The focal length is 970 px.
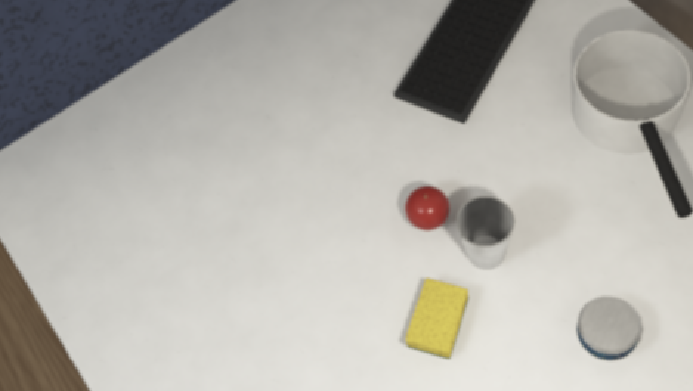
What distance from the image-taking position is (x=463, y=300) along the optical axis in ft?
4.55

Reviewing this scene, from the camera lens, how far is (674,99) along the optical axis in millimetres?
1527

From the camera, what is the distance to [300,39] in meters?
1.70

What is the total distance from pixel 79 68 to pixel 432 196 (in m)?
0.65

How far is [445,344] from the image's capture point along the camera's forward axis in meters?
1.36

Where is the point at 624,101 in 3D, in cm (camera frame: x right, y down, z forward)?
(44.3, -15.1, 153.8)

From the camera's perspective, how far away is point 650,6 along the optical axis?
5.781 ft

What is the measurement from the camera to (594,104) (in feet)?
5.06

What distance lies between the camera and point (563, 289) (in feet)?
4.62

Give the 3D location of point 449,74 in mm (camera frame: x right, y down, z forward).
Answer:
(171, -200, 1594)

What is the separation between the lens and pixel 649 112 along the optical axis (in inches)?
59.91

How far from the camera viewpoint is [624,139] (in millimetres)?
1460

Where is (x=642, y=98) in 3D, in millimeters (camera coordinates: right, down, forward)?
(471, -155, 1536)
